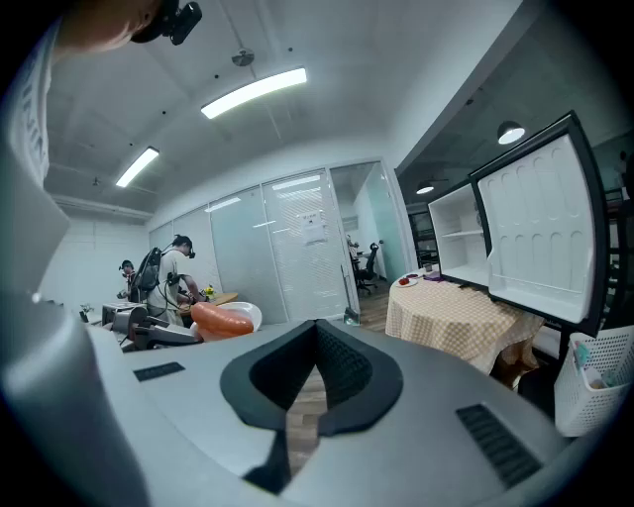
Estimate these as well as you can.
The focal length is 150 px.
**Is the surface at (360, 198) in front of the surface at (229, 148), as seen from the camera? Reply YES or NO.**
NO

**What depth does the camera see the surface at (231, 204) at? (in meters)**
approximately 2.09 m

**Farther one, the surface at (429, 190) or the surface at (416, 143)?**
the surface at (429, 190)

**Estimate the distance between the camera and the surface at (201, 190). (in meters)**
approximately 2.12 m

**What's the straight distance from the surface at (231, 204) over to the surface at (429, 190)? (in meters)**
approximately 4.54 m

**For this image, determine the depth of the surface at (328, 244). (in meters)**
approximately 1.99 m

